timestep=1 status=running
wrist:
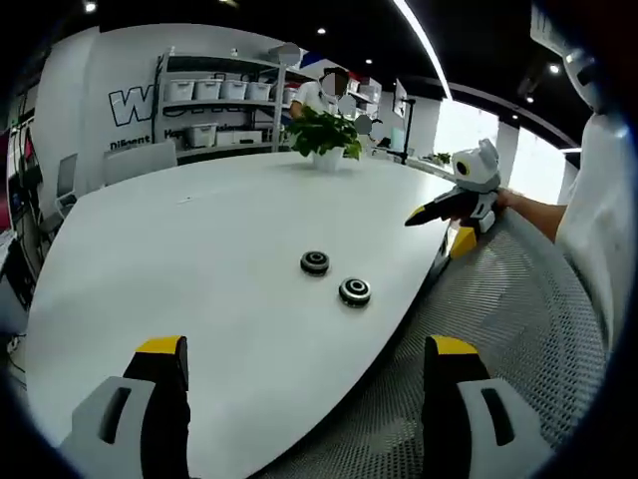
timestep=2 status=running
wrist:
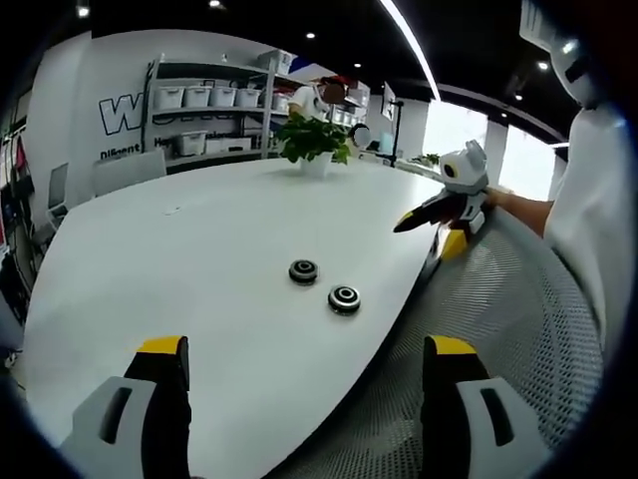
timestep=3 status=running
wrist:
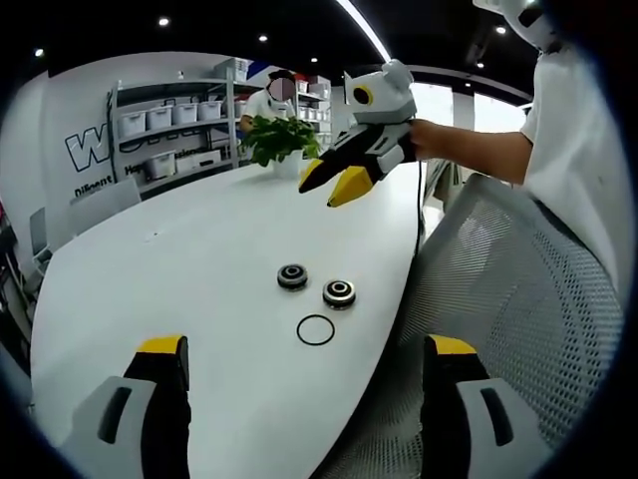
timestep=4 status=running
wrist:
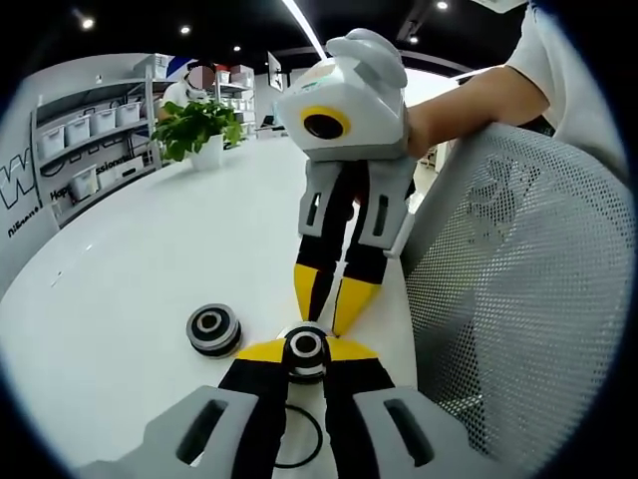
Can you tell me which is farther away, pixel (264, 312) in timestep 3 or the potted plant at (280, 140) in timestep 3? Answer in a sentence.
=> Depth comparison of pixel (264, 312) in timestep 3 and the potted plant at (280, 140) in timestep 3: the farther is the potted plant at (280, 140) in timestep 3.
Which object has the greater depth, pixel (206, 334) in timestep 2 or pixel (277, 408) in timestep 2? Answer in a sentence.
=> From the camera's viewpoint, the farther of pixel (206, 334) in timestep 2 and pixel (277, 408) in timestep 2 is pixel (206, 334) in timestep 2.
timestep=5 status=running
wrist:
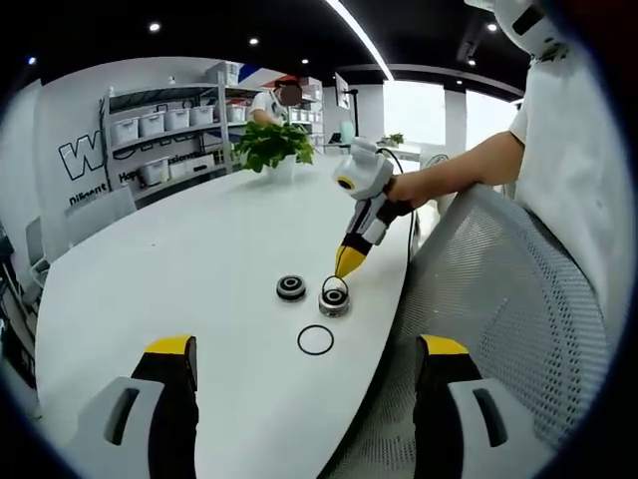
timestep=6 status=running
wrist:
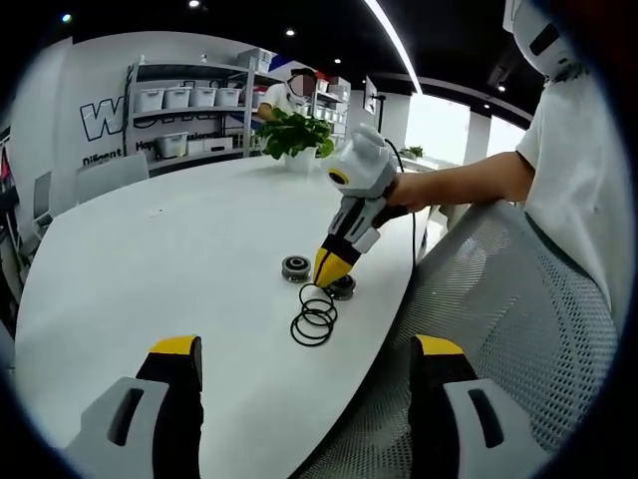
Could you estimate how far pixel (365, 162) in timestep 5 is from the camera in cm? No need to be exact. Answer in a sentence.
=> The photo places pixel (365, 162) in timestep 5 at a depth of 27 centimetres.
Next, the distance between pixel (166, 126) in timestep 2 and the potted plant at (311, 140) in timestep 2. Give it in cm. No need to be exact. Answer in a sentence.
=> Pixel (166, 126) in timestep 2 and the potted plant at (311, 140) in timestep 2 are 227 centimetres apart.
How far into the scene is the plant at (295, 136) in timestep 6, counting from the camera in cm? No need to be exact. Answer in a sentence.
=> The plant at (295, 136) in timestep 6 is at a depth of 83 centimetres.
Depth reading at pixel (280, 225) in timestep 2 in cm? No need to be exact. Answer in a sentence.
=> The depth at pixel (280, 225) in timestep 2 is 47 centimetres.
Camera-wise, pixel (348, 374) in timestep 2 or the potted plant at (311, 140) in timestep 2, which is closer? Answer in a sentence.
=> For pixel (348, 374) in timestep 2 versus the potted plant at (311, 140) in timestep 2, closer to the camera is pixel (348, 374) in timestep 2.
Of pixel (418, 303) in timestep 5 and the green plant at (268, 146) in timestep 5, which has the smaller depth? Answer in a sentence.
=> Weighing pixel (418, 303) in timestep 5 against the green plant at (268, 146) in timestep 5 for camera distance, the nearer is pixel (418, 303) in timestep 5.
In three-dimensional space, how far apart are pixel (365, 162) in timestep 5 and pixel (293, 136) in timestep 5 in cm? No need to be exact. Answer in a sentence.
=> As the crow flies, pixel (365, 162) in timestep 5 to pixel (293, 136) in timestep 5 is 71 centimetres.
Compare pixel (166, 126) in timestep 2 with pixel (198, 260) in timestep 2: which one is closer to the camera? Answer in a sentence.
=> Of pixel (166, 126) in timestep 2 and pixel (198, 260) in timestep 2, the shallower in depth is pixel (198, 260) in timestep 2.
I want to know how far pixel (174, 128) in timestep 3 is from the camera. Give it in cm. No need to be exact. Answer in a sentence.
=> The distance from the camera to pixel (174, 128) in timestep 3 is 158 centimetres.
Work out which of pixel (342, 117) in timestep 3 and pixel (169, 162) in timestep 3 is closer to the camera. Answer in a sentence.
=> Out of pixel (342, 117) in timestep 3 and pixel (169, 162) in timestep 3, closest to the camera is pixel (169, 162) in timestep 3.
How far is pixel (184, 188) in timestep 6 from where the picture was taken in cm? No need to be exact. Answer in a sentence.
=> By my estimate, pixel (184, 188) in timestep 6 is 65 centimetres from the camera.
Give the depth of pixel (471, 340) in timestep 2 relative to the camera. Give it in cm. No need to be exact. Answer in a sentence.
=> Pixel (471, 340) in timestep 2 sits 15 centimetres from the camera.
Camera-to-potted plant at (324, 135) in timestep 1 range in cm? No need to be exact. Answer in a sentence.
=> The z-distance from the camera to the potted plant at (324, 135) in timestep 1 is 84 centimetres.
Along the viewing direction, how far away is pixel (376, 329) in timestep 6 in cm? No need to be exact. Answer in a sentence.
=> Relative to the camera, pixel (376, 329) in timestep 6 sits at a depth of 23 centimetres.
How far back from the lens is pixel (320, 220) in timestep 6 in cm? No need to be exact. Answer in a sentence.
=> Pixel (320, 220) in timestep 6 lies at roughly 49 centimetres from the camera.
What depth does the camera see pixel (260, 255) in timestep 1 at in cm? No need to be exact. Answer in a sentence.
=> Measured from the camera, pixel (260, 255) in timestep 1 is 34 centimetres away.
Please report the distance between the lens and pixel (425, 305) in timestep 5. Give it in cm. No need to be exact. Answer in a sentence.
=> The depth at pixel (425, 305) in timestep 5 is 26 centimetres.
